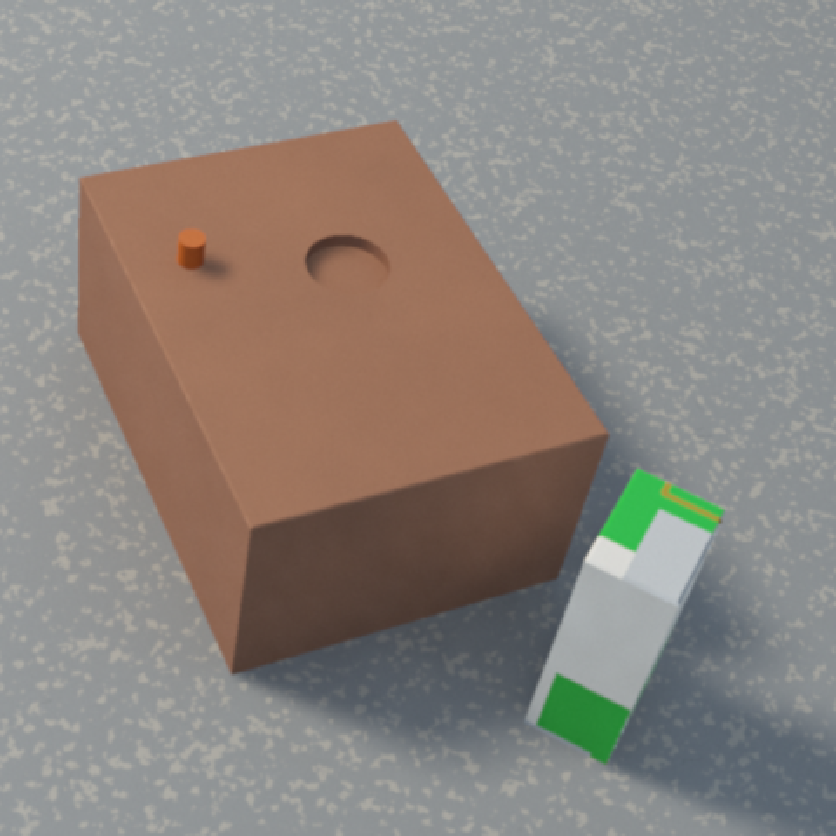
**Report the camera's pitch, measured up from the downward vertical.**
~43°

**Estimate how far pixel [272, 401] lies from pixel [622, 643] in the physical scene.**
~10.8 cm

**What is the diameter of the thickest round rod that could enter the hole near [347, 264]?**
~2.4 cm

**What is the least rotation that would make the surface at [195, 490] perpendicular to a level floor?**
~0°

